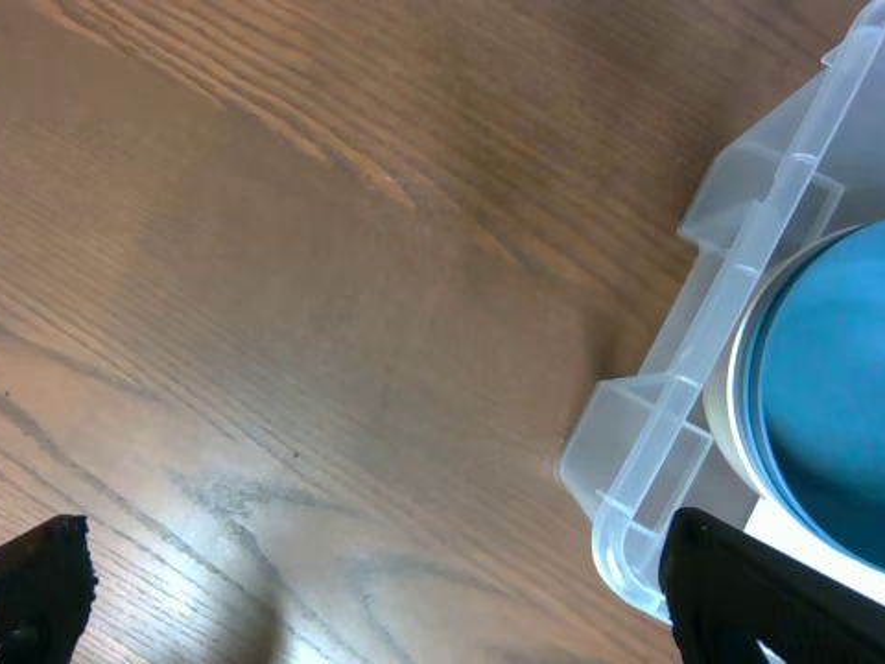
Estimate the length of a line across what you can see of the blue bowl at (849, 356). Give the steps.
Actual size ≈ 14.7 cm
Opposite edges: (849, 235), (849, 552)
Apparent size = 552 - 235 = 317 px
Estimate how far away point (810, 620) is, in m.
0.064
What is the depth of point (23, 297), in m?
0.382
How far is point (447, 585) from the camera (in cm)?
36.9
